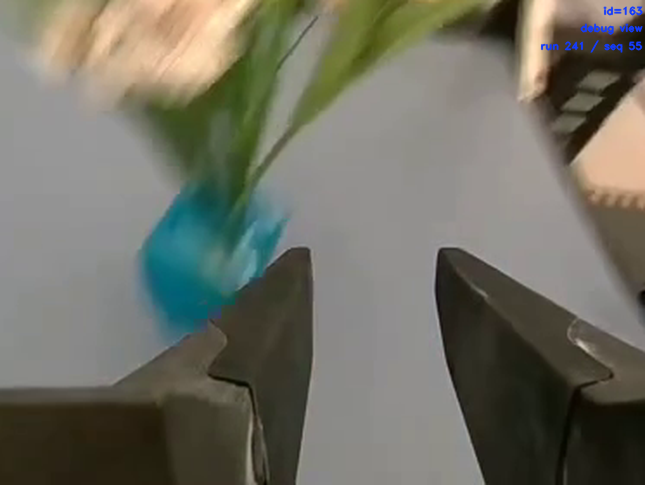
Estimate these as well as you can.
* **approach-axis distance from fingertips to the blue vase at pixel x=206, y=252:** 0.180 metres.
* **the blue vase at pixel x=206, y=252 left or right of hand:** Left.
